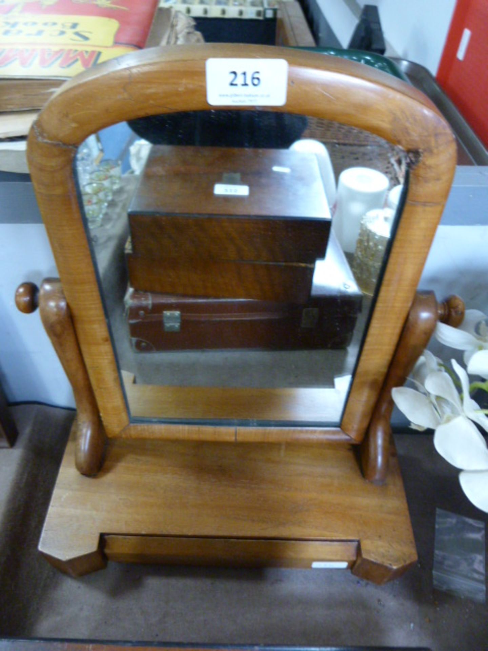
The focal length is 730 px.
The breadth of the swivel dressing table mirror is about 43.2 cm.
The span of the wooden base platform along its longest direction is 40.3 cm.
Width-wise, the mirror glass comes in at 30.0 cm.
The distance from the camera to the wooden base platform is 82.5 cm.
